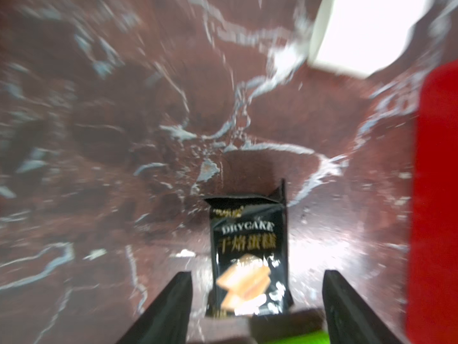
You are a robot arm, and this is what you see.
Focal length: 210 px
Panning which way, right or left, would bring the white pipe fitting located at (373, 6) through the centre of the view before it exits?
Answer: right
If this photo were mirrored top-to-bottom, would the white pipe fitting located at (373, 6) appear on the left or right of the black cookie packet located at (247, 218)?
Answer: right
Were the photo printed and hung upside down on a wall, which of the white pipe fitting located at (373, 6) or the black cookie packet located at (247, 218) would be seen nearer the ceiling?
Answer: the black cookie packet
